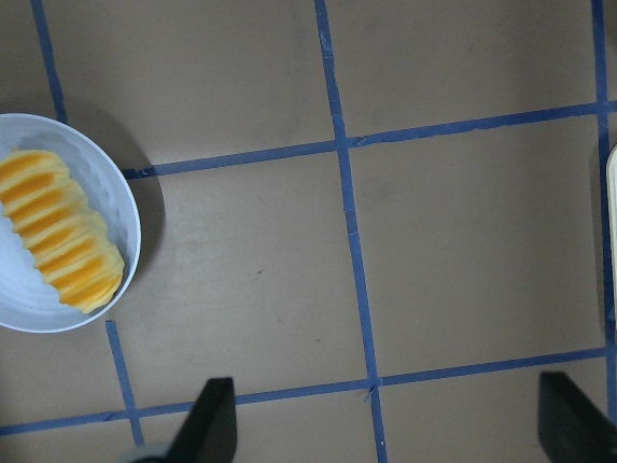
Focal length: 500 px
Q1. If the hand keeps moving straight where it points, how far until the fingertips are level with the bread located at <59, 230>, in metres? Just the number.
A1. 0.268

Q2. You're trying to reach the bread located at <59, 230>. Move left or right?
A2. left

